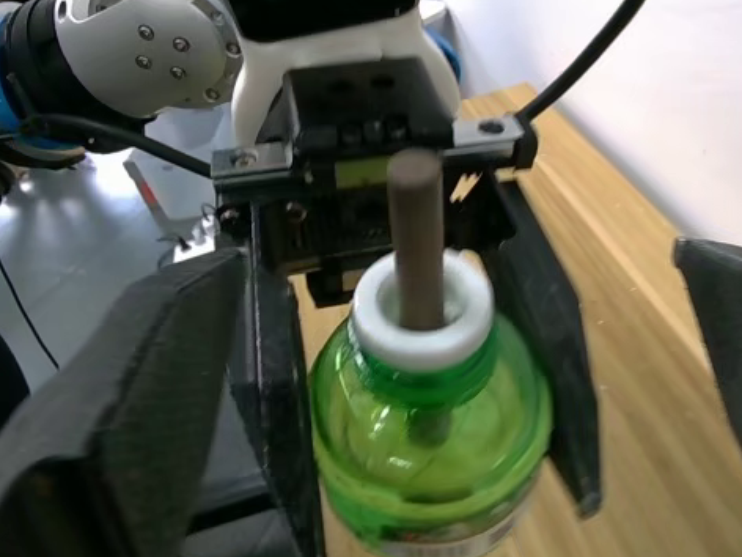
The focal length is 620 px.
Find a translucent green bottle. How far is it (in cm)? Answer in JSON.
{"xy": [431, 420], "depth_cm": 9.9}
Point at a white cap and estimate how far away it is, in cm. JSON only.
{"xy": [445, 348], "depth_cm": 9.1}
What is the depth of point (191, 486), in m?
0.08
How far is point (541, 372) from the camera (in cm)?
11.3
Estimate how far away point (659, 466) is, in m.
0.30
